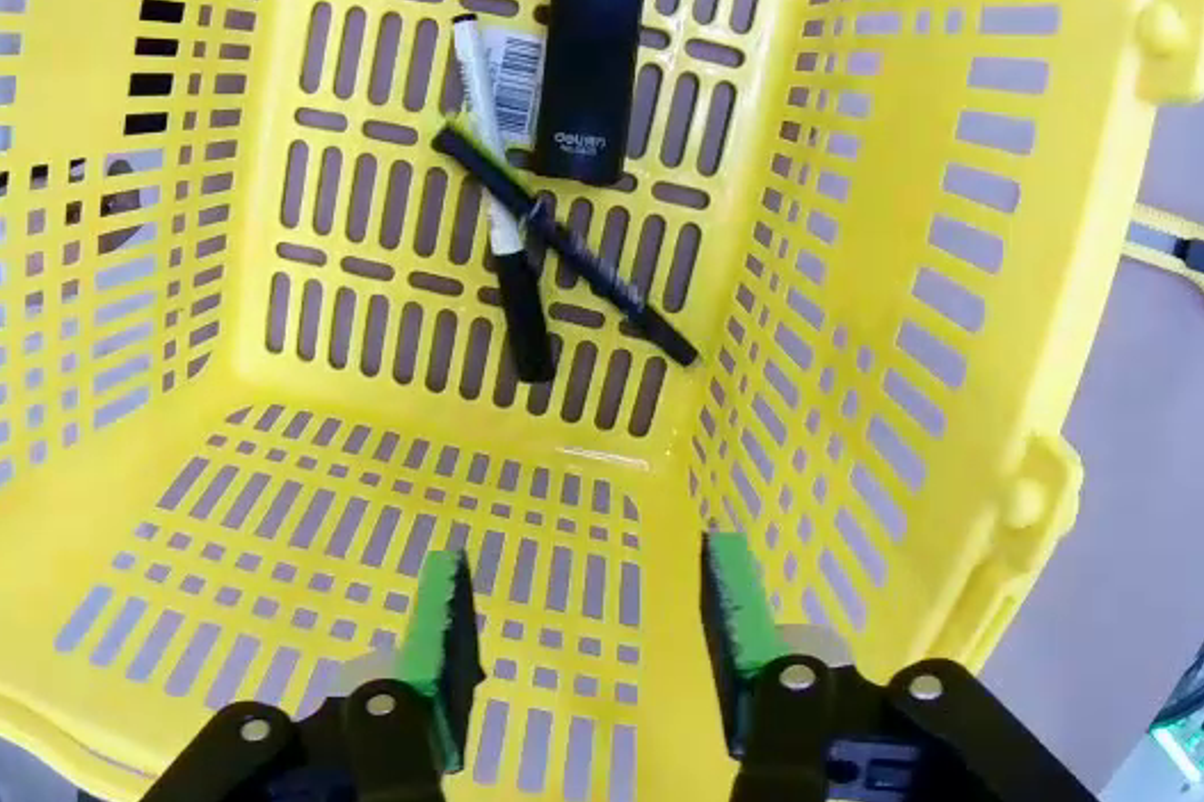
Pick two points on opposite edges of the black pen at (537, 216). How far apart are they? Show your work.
Actual span: about 12.4 cm
Edge pixels: (444, 131), (694, 359)
Apparent span = sqrt((694 - 444)^2 + (359 - 131)^2) = 338 px
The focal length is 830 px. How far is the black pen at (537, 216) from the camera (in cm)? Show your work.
Distance from the camera = focal length * actual span / apparent span = 830 * 12.4 / 338 = 30.4 cm
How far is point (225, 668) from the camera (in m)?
0.205
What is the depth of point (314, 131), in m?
0.299
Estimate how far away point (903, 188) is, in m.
0.180
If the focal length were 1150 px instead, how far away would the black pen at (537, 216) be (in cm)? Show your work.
Distance from the camera = focal length * actual span / apparent span = 1150 * 12.4 / 338 = 42.2 cm
